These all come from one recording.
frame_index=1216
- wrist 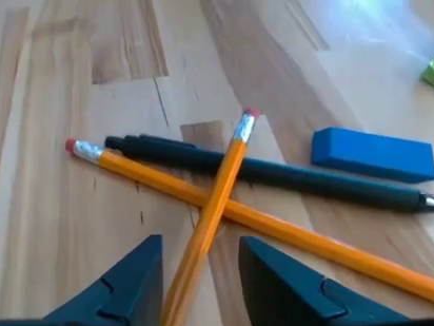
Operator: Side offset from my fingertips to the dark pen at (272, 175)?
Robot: 1.3 in to the right.
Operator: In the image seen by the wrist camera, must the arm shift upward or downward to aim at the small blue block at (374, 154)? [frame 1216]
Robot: Up.
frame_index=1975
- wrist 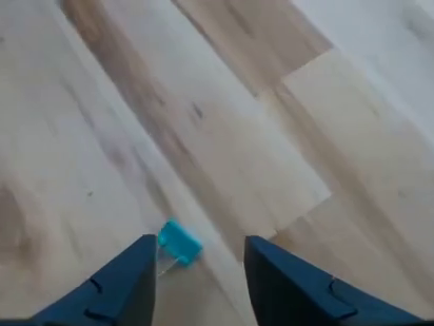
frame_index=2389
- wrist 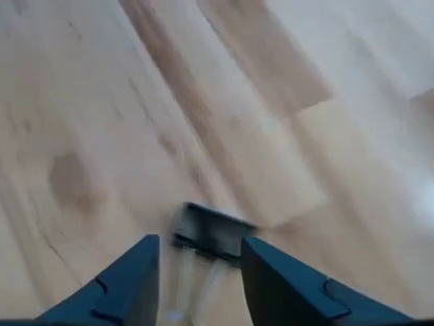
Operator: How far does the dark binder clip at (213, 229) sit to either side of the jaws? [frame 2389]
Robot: 0.3 in to the right.
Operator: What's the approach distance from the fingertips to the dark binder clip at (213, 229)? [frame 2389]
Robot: 1.7 in.
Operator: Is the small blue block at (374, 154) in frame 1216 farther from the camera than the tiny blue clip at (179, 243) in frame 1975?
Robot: Yep.
